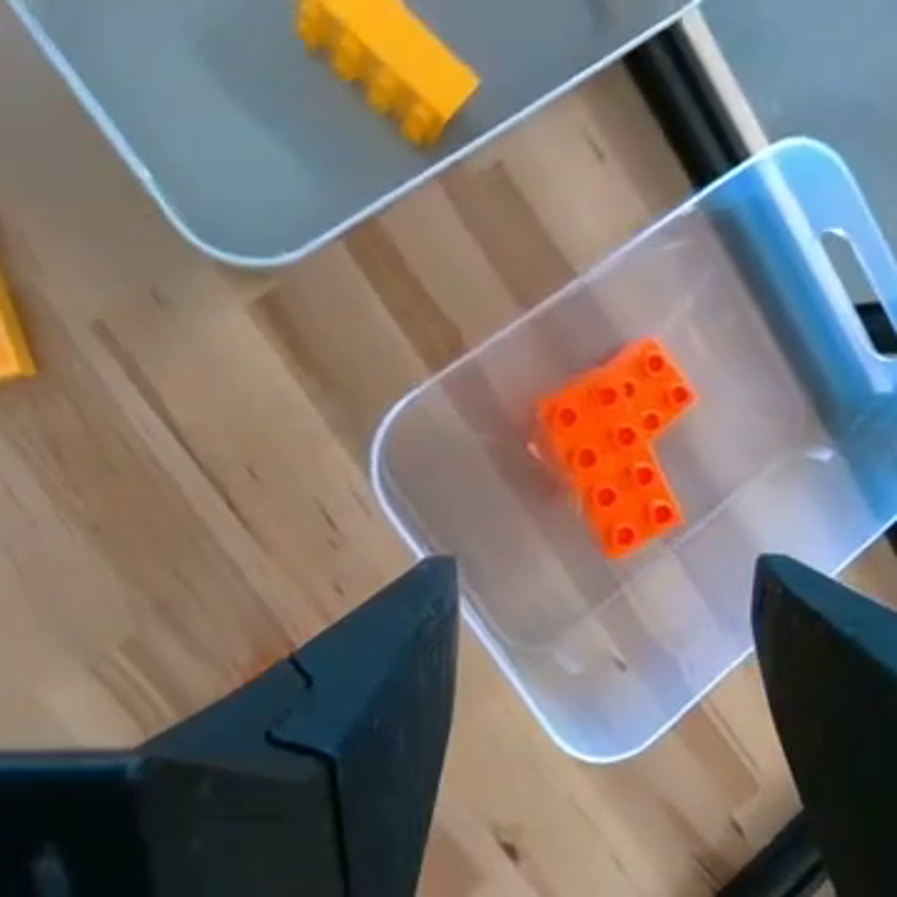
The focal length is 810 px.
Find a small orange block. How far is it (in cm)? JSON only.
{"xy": [614, 409], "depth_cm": 29.1}
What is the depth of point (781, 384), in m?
0.367
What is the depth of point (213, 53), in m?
0.284
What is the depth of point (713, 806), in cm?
37.1
